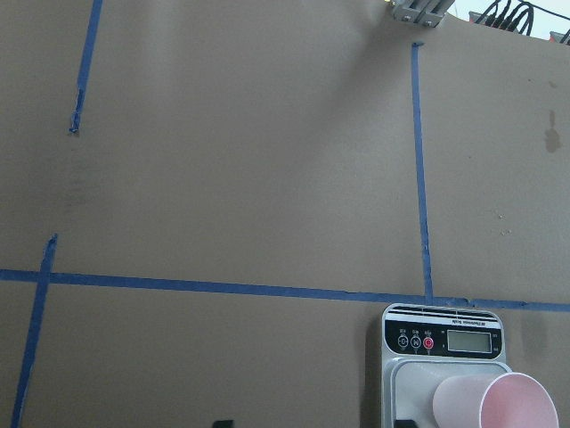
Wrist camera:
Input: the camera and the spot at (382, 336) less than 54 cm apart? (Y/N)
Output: Y
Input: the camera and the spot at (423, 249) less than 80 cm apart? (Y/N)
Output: Y
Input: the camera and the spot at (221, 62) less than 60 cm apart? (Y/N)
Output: Y
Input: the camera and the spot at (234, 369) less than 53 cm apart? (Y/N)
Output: Y
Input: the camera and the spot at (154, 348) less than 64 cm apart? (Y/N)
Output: Y
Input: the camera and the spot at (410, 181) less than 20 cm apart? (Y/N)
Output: N
